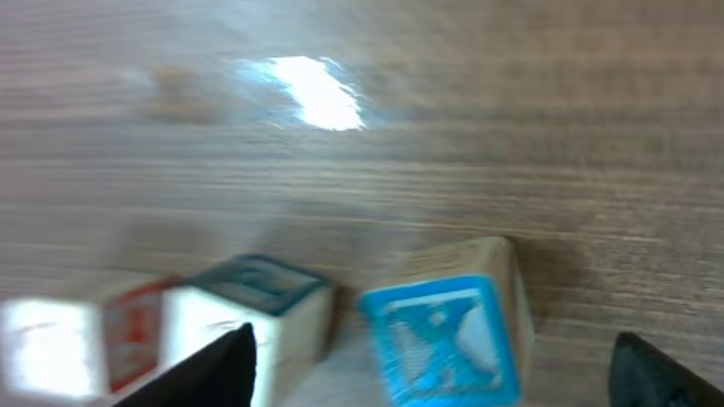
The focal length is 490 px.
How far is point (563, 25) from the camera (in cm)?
11.8
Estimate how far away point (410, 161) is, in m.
0.134
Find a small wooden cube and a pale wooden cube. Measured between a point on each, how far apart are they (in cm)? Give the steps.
Small wooden cube: pixel (257, 290), depth: about 13.1 cm
Pale wooden cube: pixel (78, 331), depth: about 13.8 cm
Gap across the image: about 5.5 cm
Depth gap = 13.8 - 13.1 = 0.7 cm
Straight-line distance = sqrt(gap across the image^2 + depth gap^2) = sqrt(5.5^2 + 0.7^2) = 5.5 cm
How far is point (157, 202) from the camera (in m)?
0.162
